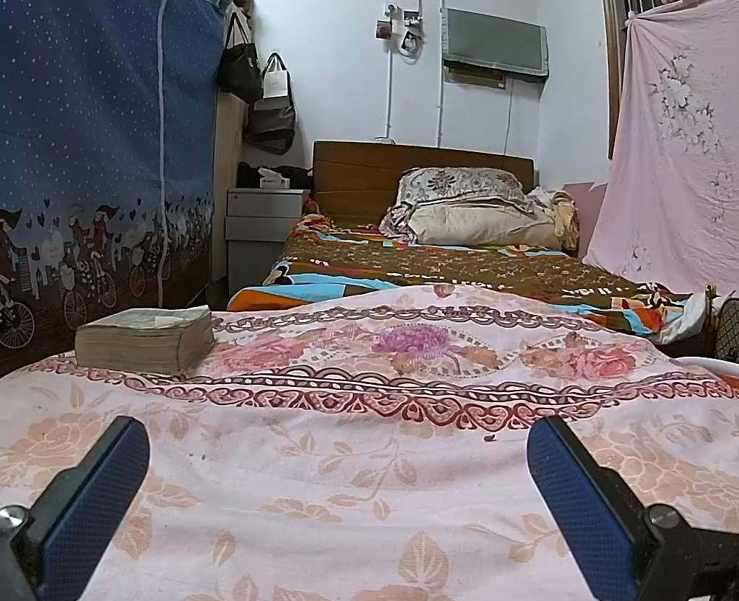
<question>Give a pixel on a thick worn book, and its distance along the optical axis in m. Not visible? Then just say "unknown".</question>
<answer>(147, 337), 0.3 m</answer>
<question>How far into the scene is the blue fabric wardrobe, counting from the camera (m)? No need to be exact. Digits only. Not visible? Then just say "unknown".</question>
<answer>0.7</answer>
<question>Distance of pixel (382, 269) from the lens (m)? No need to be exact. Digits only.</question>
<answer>1.4</answer>
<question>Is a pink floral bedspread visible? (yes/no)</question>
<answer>Yes</answer>
